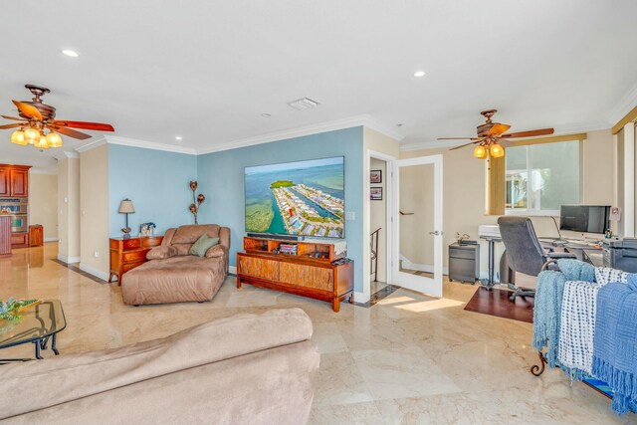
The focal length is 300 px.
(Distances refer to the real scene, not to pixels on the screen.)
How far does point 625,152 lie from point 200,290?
5.61m

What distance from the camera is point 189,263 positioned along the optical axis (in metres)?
4.24

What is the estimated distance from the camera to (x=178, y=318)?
3.45 metres

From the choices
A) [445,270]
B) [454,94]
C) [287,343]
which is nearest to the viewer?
[287,343]

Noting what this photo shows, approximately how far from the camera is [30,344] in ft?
9.17

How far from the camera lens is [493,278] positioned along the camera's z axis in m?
4.82

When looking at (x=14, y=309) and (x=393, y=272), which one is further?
(x=393, y=272)

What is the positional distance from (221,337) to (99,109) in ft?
12.4

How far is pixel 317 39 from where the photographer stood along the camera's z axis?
2.11m

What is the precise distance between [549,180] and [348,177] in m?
3.30

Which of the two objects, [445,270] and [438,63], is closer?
[438,63]

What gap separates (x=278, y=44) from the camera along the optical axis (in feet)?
7.11

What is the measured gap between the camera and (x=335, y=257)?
3859 millimetres

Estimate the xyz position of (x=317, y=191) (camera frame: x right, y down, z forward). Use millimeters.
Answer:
(-22, -302, 4297)

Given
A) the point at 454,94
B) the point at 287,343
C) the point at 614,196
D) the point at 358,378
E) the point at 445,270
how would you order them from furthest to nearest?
the point at 445,270, the point at 614,196, the point at 454,94, the point at 358,378, the point at 287,343

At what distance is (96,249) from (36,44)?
421cm

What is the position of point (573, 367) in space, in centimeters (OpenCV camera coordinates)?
(160, 97, 187)

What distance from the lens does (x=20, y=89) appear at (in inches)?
115

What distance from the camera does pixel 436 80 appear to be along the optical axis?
109 inches

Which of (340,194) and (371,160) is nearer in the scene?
(340,194)

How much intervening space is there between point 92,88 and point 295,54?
2118mm

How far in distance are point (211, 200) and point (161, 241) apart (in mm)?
1158

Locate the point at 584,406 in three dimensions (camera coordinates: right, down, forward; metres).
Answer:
(1.73, 1.26, 1.94)
